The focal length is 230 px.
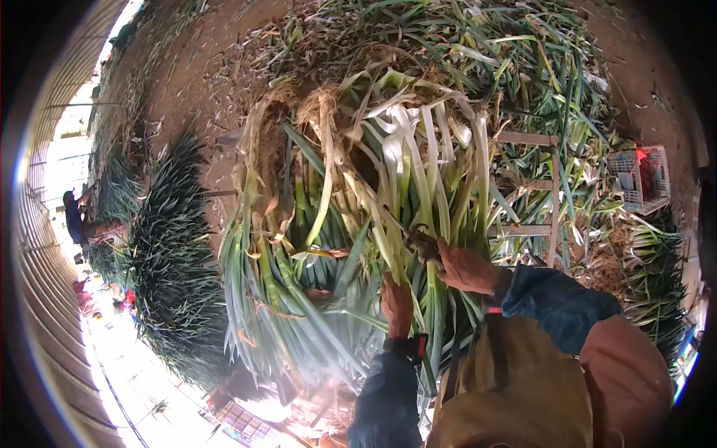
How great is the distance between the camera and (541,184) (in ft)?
2.114

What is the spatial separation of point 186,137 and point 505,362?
227.6 centimetres

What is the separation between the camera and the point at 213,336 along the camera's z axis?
1290mm

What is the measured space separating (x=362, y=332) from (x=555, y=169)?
2.962 feet

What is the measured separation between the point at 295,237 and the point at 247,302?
0.826ft

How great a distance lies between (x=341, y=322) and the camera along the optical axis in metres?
0.658

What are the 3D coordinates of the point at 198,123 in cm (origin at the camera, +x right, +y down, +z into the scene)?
(-134.3, -85.0, 130.9)

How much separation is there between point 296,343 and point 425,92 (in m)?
0.846

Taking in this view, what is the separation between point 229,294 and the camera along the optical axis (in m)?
0.535

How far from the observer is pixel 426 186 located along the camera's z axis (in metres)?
0.561

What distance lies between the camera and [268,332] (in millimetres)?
572

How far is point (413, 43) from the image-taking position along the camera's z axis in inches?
28.88

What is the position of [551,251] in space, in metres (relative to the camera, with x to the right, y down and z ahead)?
(0.713, 0.083, 0.673)

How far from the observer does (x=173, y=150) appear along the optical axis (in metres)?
1.413

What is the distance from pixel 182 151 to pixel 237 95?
2.444ft

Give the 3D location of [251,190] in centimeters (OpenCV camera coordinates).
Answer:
(-29.6, -10.2, 53.1)

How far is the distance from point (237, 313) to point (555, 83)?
158.2 centimetres

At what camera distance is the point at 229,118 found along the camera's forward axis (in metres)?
1.234
